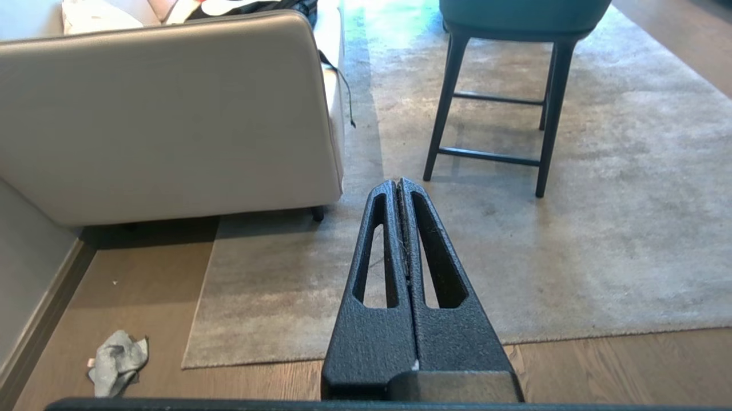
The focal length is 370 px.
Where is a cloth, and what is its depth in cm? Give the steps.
Location: (118, 361)
Opposite edges: (97, 348), (136, 378)
Size in pixels = sqrt((136 - 97)^2 + (378 - 348)^2) = 49 px
Physical size: about 11.9 cm
Depth = focal length * physical size / size in pixels = 370 * 11.9 / 49 = 89.9 cm
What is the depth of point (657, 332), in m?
0.909
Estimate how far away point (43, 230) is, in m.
1.039
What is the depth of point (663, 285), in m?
0.979
